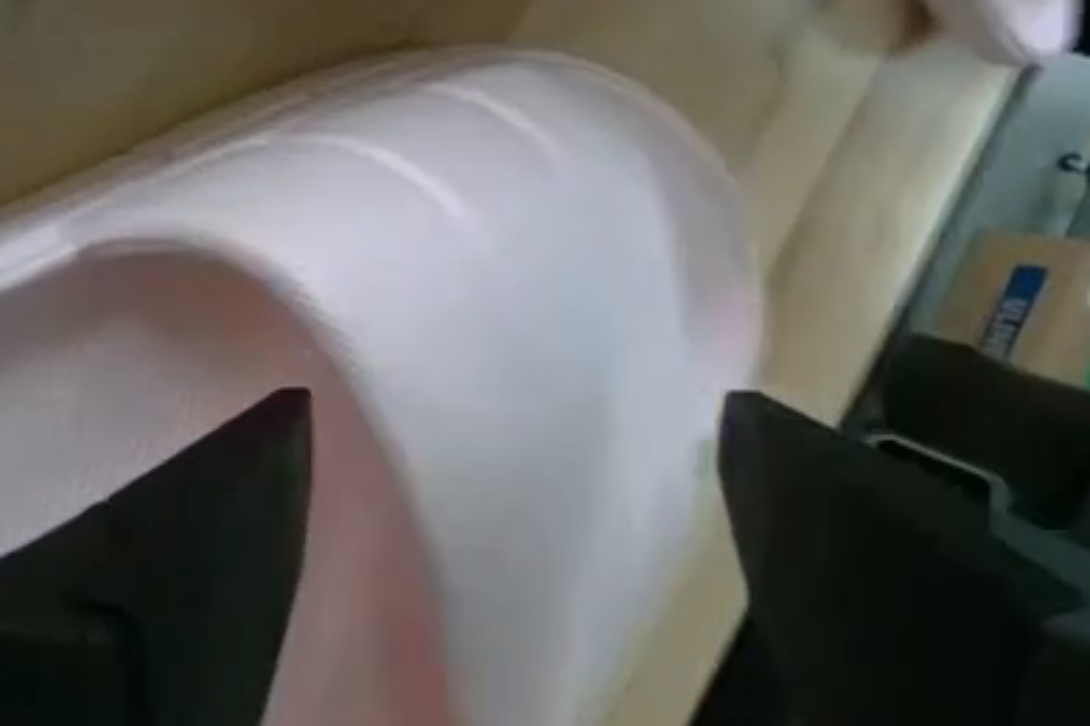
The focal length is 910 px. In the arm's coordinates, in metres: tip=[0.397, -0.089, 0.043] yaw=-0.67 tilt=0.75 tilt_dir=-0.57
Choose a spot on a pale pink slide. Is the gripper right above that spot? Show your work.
Pale pink slide: pixel (480, 203)
Where the gripper would land: (466, 407)
Gap right in the image ~ 0.011 m
Gap up in the image ~ 0.025 m
Image right, in the arm's axes = (cos(yaw), sin(yaw)) = (cos(-0.67), sin(-0.67)) = (0.784, -0.621)
Image up, in the arm's axes = (-sin(yaw), cos(yaw)) = (0.621, 0.784)
Move = gap right * image right + gap up * image up = 0.011 * (0.784, -0.621) + 0.025 * (0.621, 0.784) = (0.024, 0.013) m
Target = tip + move = (0.397, -0.089) + (0.024, 0.013) = (0.421, -0.076) m
Length of the move = sqrt(0.024**2 + 0.013**2) = 0.027 m
Lined up (within 0.02 m)? 0.027 >= 0.02, so no
